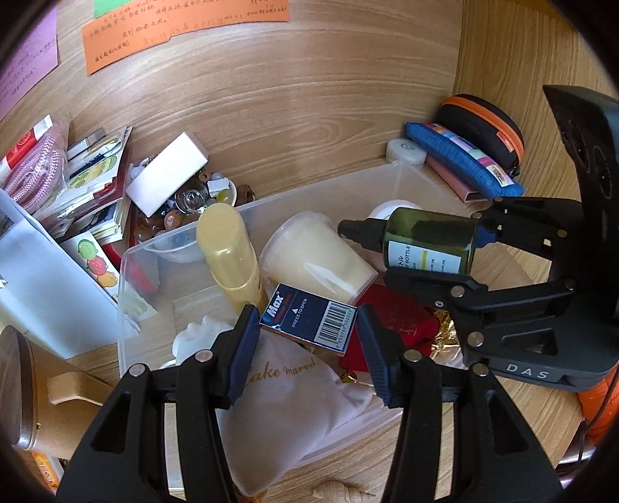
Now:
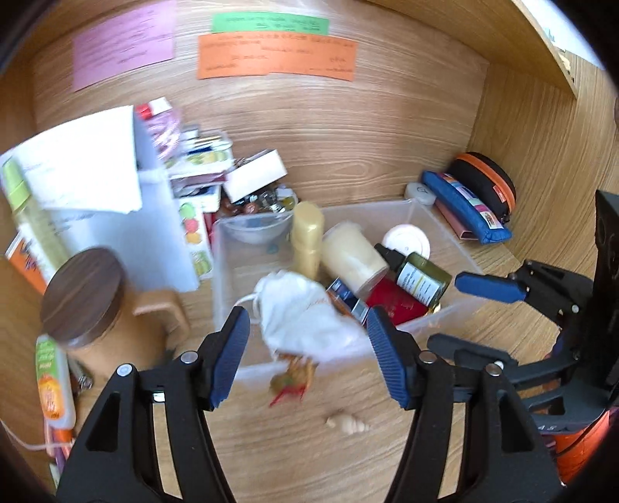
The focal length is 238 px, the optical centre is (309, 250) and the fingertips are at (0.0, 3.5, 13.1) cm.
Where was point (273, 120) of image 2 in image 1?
[190, 94]
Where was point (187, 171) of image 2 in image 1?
[68, 202]
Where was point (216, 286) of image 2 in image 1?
[119, 351]
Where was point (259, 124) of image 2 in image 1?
[173, 105]
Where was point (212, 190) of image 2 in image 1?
[112, 211]
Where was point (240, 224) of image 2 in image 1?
[162, 245]
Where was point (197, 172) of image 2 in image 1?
[78, 198]
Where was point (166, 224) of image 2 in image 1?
[67, 273]
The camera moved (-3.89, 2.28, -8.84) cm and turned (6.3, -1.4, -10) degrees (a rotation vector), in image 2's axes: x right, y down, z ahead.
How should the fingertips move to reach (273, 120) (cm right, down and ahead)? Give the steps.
Match in image 1: (190, 94)
Lens distortion: too large to triangulate
Depth ≈ 28.6 cm
Right of the camera ≈ -4.8 cm
Down from the camera ≈ -17.5 cm
Offset = (right, down, depth) − fingertips = (-4.8, -17.5, 28.6) − (0.0, 3.5, 13.1) = (-4.8, -21.0, 15.5) cm
Between the fingers? no
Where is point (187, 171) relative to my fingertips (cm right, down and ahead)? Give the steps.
Match in image 1: (68, 202)
Lens distortion: too large to triangulate
Depth ≈ 18.6 cm
Right of the camera ≈ -11.0 cm
Down from the camera ≈ -7.1 cm
Offset = (right, down, depth) − fingertips = (-11.0, -7.1, 18.6) − (0.0, 3.5, 13.1) = (-11.0, -10.6, 5.5) cm
Between the fingers? no
